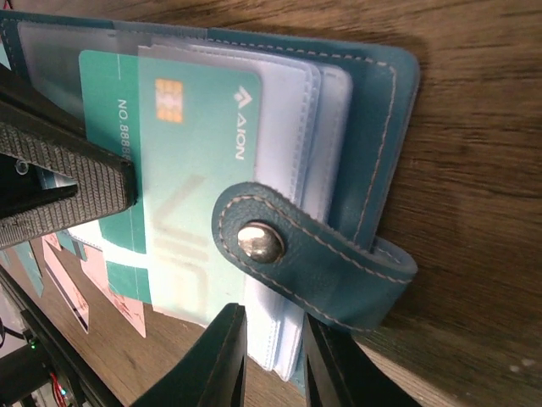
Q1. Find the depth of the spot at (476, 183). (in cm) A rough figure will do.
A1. Somewhere near 6 centimeters.

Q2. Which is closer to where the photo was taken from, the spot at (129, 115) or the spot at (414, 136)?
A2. Should be the spot at (414, 136).

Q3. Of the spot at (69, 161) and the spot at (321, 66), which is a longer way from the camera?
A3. The spot at (69, 161), I'd say.

